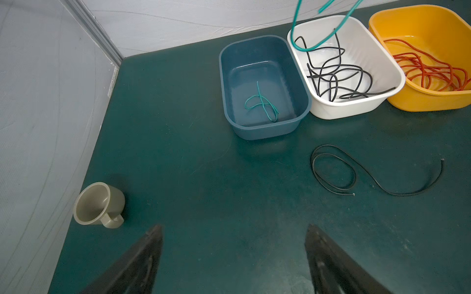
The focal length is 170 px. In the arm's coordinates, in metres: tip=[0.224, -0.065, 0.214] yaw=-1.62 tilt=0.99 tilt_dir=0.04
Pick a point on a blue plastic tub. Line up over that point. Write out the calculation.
Blue plastic tub: pixel (267, 131)
Where the gripper would land: (248, 239)
Error right in the image ≈ 0.049 m
Error up in the image ≈ 0.166 m
Image right, in the arm's axes = (cos(yaw), sin(yaw)) = (cos(-1.62), sin(-1.62)) = (-0.049, -0.999)
Image up, in the arm's axes = (-sin(yaw), cos(yaw)) = (0.999, -0.049)
Move = error right × image right + error up × image up = 0.049 × (-0.049, -0.999) + 0.166 × (0.999, -0.049) = (0.163, -0.057) m
Target = tip + move = (0.224, -0.065) + (0.163, -0.057) = (0.387, -0.122) m
Distance to move = √(0.163² + (-0.057)²) = 0.173 m
Lined up to begin with (within 0.02 m)? 0.173 ≥ 0.02, so no
